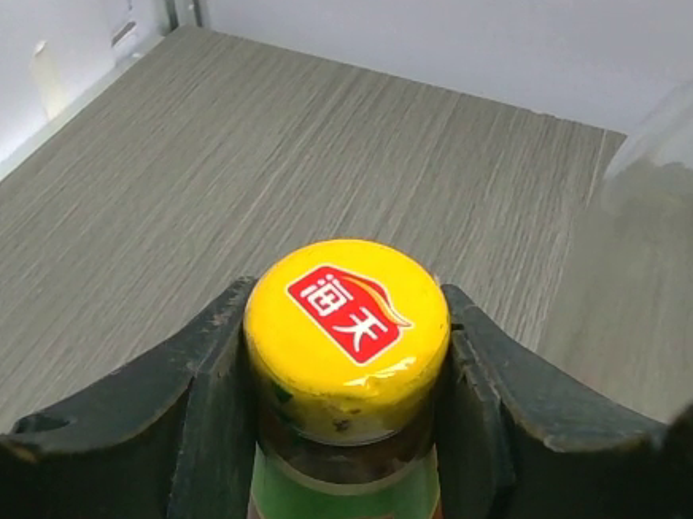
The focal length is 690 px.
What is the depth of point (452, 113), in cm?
45.3
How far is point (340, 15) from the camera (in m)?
0.510
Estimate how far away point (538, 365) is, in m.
0.097
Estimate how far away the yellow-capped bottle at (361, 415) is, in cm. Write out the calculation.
True size ≈ 2.7 cm
Opposite edges: (259, 415), (429, 415)
Size in pixels = 429 − 259 = 170 px
Depth = focal length × true size ÷ size in pixels = 690 × 2.7 ÷ 170 = 11.0 cm
